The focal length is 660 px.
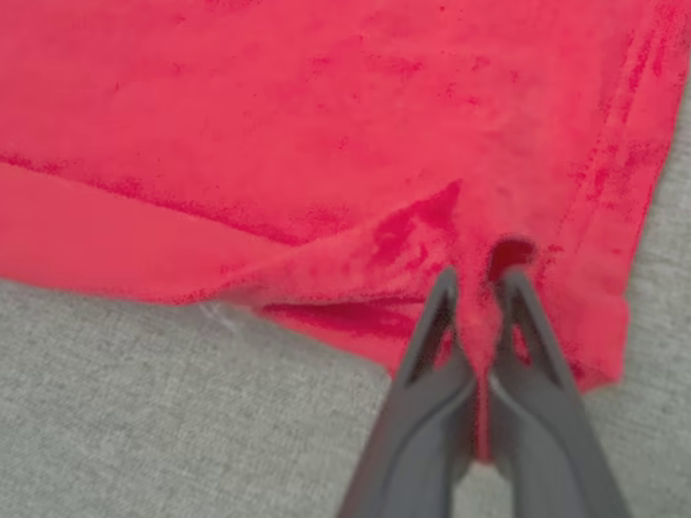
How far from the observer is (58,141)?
0.196 metres

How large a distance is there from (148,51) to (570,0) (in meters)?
0.121

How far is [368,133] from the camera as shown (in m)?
0.170

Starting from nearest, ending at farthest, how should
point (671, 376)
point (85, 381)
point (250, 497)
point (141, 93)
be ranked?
1. point (671, 376)
2. point (250, 497)
3. point (85, 381)
4. point (141, 93)

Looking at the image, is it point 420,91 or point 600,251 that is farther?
point 420,91

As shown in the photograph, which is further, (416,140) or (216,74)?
(216,74)

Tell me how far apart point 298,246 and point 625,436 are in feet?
0.284

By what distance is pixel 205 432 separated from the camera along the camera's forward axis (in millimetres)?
159

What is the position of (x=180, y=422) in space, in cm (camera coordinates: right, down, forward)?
(-3.7, 3.7, 16.2)

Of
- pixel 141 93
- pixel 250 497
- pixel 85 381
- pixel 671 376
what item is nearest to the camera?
pixel 671 376

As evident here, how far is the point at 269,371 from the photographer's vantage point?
15.8 cm

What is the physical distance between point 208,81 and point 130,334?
7.1 cm

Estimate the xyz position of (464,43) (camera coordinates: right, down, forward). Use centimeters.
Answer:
(3.2, -5.8, 17.3)

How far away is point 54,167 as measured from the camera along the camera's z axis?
0.193 m

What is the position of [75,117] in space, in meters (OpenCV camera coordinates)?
(-0.074, -0.040, 0.198)

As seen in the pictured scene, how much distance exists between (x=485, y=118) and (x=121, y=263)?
98 mm

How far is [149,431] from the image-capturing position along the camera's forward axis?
16.4 centimetres

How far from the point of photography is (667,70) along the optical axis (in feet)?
0.506

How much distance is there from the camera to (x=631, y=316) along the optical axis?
0.138m

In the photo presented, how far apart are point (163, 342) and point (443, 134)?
0.085 metres

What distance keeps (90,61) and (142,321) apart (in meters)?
0.083

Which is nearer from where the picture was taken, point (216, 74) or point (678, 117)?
point (678, 117)

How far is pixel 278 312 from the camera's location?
16.0 cm
